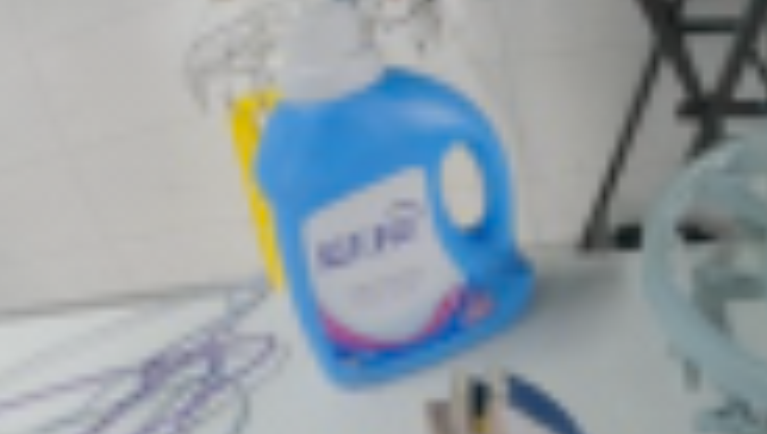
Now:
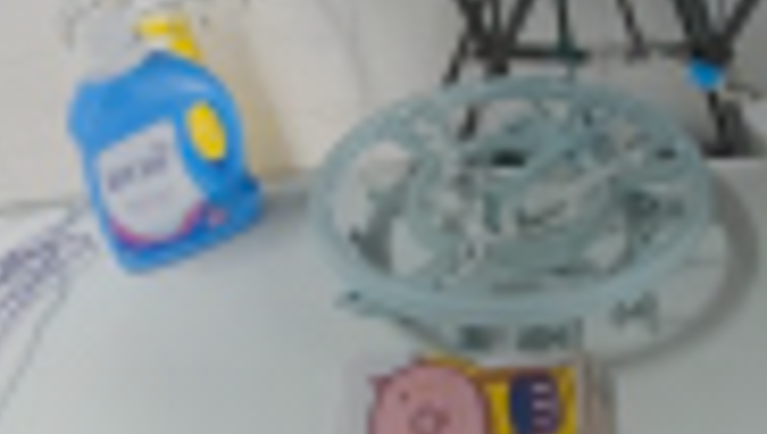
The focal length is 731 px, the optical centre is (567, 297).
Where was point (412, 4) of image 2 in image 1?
[581, 66]
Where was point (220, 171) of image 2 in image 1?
[480, 243]
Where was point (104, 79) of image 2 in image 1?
[315, 105]
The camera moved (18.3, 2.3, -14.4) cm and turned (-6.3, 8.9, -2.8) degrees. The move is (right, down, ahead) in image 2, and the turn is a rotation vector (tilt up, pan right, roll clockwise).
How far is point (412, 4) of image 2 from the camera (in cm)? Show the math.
Match in image 1: (581, 66)
Lens distortion: too large to triangulate
Depth ≈ 161.3 cm
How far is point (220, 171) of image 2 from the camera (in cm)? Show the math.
Match in image 1: (480, 243)
Lens distortion: too large to triangulate
Depth ≈ 58.5 cm
